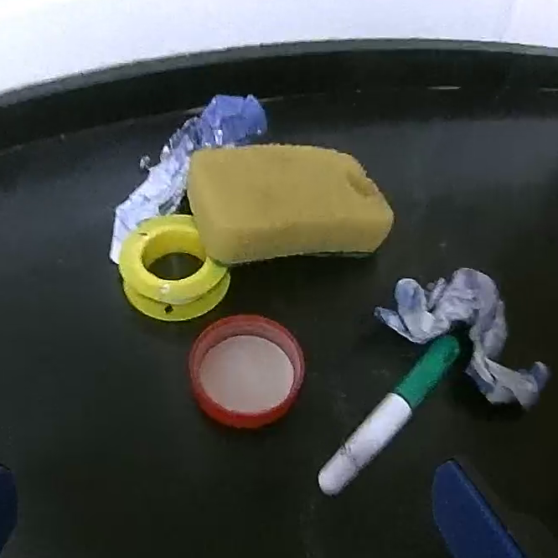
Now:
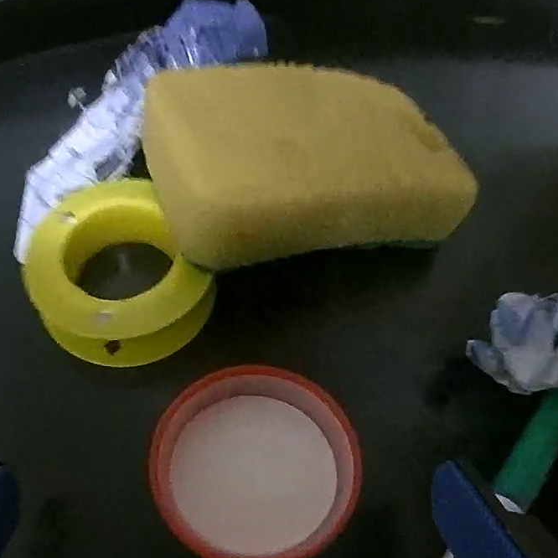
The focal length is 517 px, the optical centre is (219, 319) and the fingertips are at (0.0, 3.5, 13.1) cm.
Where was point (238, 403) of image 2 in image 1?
[238, 339]
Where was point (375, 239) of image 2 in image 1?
[323, 249]
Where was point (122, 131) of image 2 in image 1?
[174, 185]
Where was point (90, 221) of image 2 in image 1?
[157, 237]
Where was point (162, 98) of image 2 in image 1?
[197, 165]
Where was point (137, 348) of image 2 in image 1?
[183, 310]
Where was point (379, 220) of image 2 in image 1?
[324, 239]
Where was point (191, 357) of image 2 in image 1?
[213, 313]
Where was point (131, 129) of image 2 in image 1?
[180, 183]
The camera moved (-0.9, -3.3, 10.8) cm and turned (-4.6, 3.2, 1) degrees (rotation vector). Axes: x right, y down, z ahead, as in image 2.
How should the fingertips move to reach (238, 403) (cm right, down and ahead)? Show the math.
Same point in image 1: (238, 339)
Lens distortion: small
With the camera's turn undone = (238, 339) rotated by (4.6, -3.2, -1) degrees = (209, 297)
Parallax in y = 297 - 403 = -106 px
Pixels from centre = 297 - 319 = -22 px
Depth = (focal length · move down - pixels from centre · move ahead) / parallax = (517 · (-3.3) - (-22) · 10.8) / (-106) = (-1706.1 - (-237.6)) / (-106) = -1468.5 / (-106) = 13.9 cm
Right of the camera = (x - centre x) · depth / focal length = (238 - 219) · 13.9 / 517 = 0.5 cm
Down from the camera = (y - centre y) · depth / focal length = (403 - 319) · 13.9 / 517 = 2.3 cm
From the fingertips = (right, down, depth) - fingertips = (0.5, 2.3, 13.9) - (0.0, 3.5, 13.1) = (0.5, -1.2, 0.8) cm
Would closing now pinch that exact spot? maybe
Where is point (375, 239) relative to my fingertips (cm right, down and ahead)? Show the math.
Same point in image 1: (323, 249)
Lens distortion: small
With the camera's turn undone = (323, 249) rotated by (4.6, -3.2, -1) degrees = (293, 205)
Parallax in x = 293 - 375 = -82 px
Pixels from centre = 293 - 219 = 74 px
Depth = (focal length · move right - pixels from centre · move ahead) / parallax = (517 · (-0.9) - 74 · 10.8) / (-82) = (-465.3 - 799.2) / (-82) = -1264.5 / (-82) = 15.4 cm
Right of the camera ≈ 4.9 cm
Down from the camera ≈ -2.5 cm
From the fingertips = (right, down, depth) - fingertips = (4.9, -2.5, 15.4) - (0.0, 3.5, 13.1) = (4.9, -6.0, 2.3) cm
Would closing now pinch that exact spot? no
